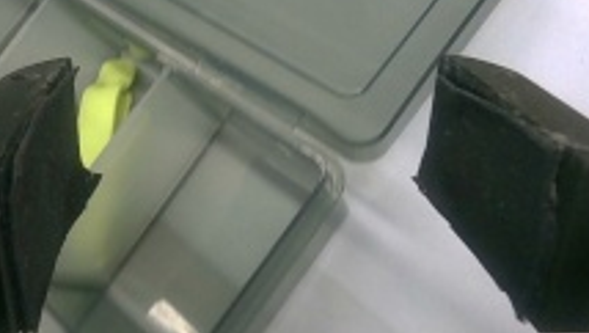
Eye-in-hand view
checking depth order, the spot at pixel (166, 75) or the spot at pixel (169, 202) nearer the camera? spot at pixel (166, 75)
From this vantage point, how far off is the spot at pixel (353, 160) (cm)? 17.2
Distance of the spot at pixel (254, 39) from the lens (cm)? 18.9
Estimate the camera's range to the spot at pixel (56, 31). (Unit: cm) 17.0
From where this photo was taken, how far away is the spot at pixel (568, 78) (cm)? 16.5
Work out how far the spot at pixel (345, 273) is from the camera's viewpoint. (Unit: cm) 16.6
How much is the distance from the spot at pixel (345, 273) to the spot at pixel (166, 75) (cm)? 7.1
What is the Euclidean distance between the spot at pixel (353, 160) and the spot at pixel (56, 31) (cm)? 9.6
